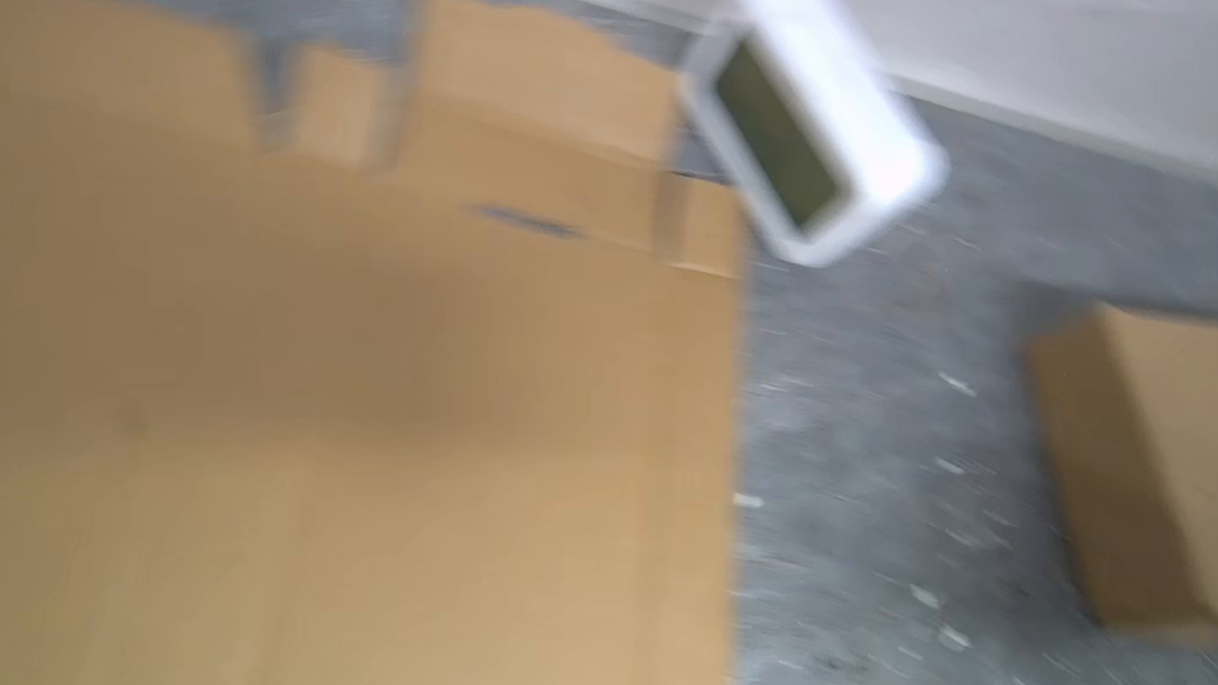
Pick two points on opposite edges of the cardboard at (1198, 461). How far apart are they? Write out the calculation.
Actual size ≈ 17.9 cm
Endpoints: (1198, 322), (1198, 635)
Apparent size = 635 - 322 = 313 px
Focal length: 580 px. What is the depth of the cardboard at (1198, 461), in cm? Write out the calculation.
Depth = focal length × actual size / apparent size = 580 × 17.9 / 313 = 33.2 cm
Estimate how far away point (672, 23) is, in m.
0.380
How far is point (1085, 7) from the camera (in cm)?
40.0
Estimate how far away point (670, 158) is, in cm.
34.8
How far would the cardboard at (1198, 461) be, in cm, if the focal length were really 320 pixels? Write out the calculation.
Depth = focal length × actual size / apparent size = 320 × 17.9 / 313 = 18.3 cm
